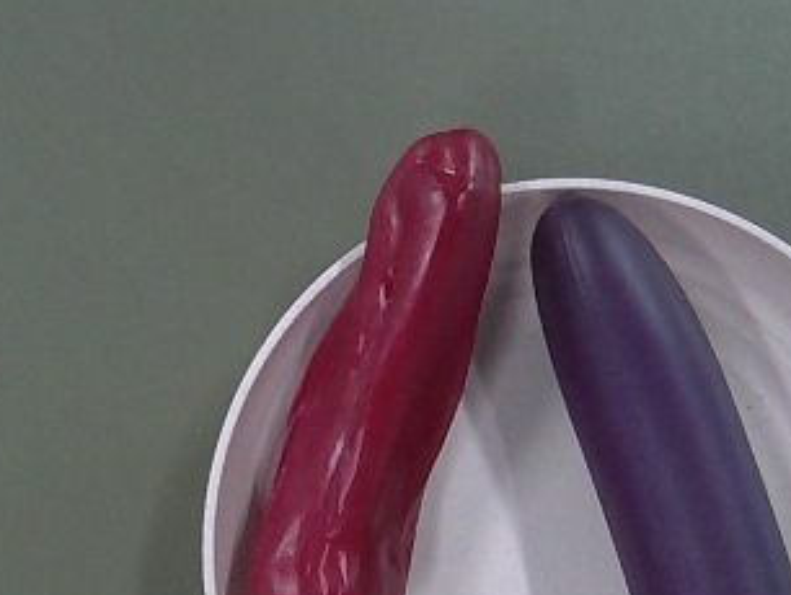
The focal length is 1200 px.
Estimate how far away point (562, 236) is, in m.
0.31
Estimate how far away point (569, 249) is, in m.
0.31
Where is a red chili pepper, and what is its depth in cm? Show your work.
Pixel: (383, 384)
Edges: (281, 460), (420, 500)
Size in the image = √((420 - 281)² + (500 - 460)²) = 145 px
Actual size ≈ 3.7 cm
Depth = focal length × actual size / size in the image = 1200 × 3.7 / 145 = 30.6 cm
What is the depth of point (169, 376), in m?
0.34
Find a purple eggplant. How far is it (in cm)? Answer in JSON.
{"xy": [647, 397], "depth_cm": 30.1}
